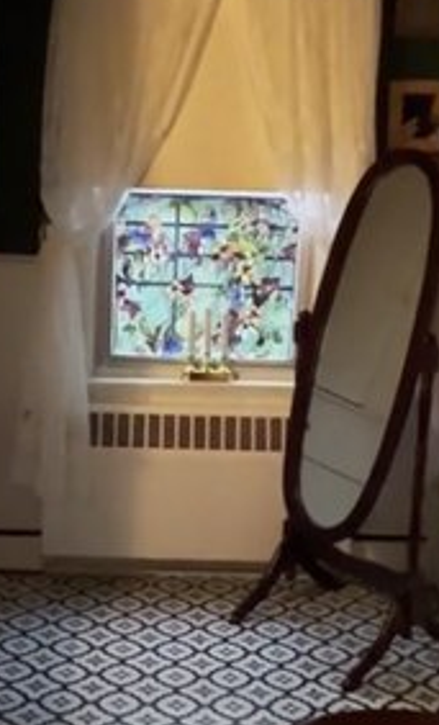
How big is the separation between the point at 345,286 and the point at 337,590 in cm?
106

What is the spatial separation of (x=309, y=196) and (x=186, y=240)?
491 millimetres

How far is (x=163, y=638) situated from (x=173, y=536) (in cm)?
50

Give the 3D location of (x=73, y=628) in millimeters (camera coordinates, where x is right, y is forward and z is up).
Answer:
(-472, 3445, -845)

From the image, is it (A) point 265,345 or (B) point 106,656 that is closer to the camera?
(B) point 106,656

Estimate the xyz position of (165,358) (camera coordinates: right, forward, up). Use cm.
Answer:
(-20, 387, 2)

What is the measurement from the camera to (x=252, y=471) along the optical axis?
3792 millimetres

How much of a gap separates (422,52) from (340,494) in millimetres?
1555

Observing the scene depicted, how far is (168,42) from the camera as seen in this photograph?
345cm

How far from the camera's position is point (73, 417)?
12.1 ft

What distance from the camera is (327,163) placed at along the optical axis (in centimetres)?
356

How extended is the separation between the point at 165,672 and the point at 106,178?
158cm

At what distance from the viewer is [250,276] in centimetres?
383

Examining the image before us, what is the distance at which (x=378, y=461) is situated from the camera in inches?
128

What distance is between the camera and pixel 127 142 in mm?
3510

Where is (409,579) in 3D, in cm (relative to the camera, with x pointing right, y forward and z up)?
(57, 328, -64)

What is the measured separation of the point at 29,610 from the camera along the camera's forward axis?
3565 millimetres

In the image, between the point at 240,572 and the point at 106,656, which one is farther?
the point at 240,572

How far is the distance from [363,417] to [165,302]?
90 cm

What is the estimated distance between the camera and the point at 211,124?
3579 millimetres
